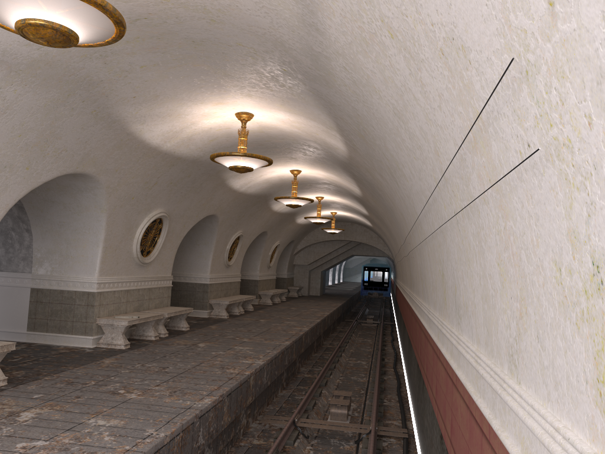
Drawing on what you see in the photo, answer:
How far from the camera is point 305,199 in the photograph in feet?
41.8

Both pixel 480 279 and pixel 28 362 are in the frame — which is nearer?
pixel 480 279

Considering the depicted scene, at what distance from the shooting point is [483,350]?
264 cm

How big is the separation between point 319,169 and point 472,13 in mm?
10926

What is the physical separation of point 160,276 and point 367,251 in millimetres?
18846

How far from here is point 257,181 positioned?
44.9 feet

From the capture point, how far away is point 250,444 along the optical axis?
303 inches

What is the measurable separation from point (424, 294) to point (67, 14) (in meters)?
5.06

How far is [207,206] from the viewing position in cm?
1298

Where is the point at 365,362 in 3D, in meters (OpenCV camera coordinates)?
(1.89, 4.05, 15.72)

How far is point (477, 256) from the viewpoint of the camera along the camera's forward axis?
262 centimetres

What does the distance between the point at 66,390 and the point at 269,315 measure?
10.5 m

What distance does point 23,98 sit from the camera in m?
5.89

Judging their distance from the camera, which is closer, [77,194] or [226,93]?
[226,93]

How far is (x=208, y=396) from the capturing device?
6332 millimetres

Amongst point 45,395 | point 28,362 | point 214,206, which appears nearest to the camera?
point 45,395

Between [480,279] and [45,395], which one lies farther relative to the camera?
[45,395]

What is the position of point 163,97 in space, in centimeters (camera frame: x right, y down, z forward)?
(-194, -181, 731)

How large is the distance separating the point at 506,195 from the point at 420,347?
5.76 m

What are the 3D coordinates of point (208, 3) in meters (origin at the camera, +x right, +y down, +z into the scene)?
(-0.85, -2.02, 4.73)

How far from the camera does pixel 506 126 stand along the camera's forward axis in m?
1.64

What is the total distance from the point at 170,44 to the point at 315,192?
11.3 metres

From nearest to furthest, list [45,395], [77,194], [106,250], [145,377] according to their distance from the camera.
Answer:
[45,395] → [145,377] → [77,194] → [106,250]
